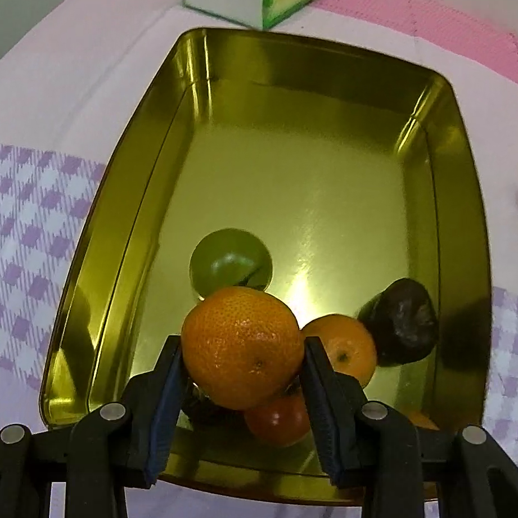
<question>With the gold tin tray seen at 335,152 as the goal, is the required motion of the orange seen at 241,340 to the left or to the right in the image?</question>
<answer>right</answer>
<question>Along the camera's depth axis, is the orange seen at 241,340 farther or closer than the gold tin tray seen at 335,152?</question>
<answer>closer</answer>
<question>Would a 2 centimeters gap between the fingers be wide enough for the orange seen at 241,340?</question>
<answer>no</answer>
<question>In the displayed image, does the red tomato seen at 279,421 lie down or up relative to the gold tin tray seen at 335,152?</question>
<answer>down</answer>
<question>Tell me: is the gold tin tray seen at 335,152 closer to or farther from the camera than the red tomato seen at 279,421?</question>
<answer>farther</answer>
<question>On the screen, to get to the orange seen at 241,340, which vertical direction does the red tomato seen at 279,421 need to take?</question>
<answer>up</answer>
